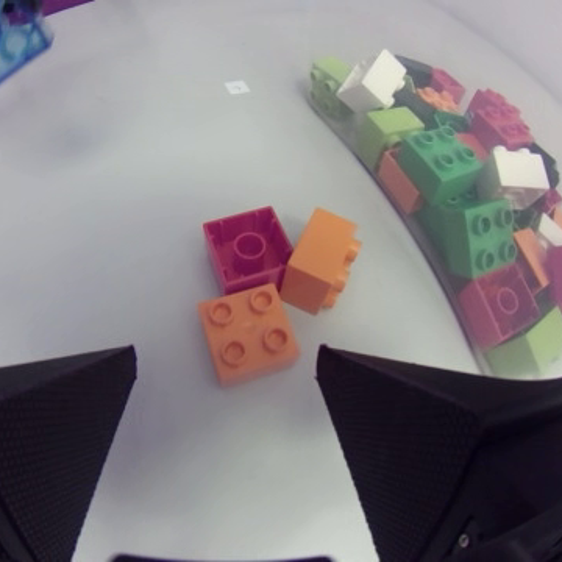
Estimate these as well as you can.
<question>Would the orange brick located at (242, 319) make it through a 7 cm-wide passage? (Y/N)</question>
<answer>Y</answer>
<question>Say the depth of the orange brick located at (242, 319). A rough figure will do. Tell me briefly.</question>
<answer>13 cm from the camera.</answer>
